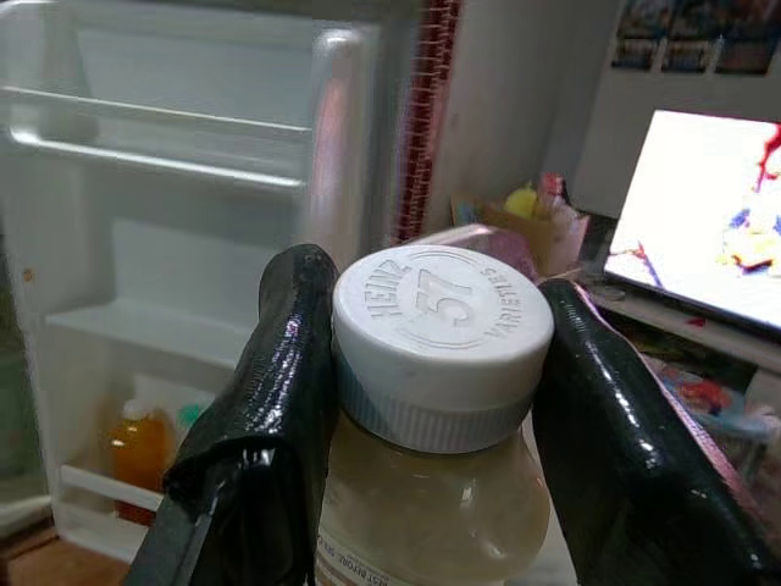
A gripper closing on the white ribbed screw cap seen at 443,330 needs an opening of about 3 cm.
